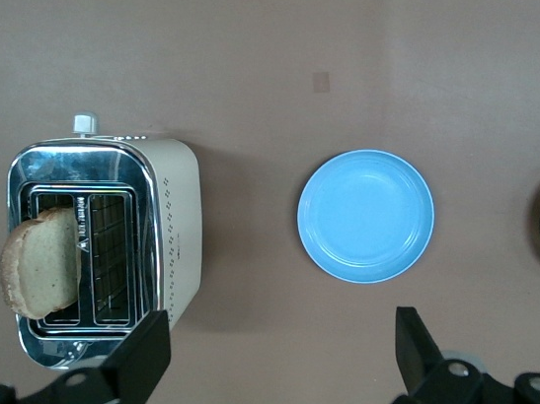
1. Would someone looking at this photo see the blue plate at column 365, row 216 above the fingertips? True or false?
True.
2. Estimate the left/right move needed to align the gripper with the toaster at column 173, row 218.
Left: 0.145 m.
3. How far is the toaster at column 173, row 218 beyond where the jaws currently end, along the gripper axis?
Around 0.269 m.
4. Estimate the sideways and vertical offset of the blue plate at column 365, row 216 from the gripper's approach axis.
Right: 0.094 m, down: 0.038 m.
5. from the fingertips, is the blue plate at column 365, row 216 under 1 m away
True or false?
True.
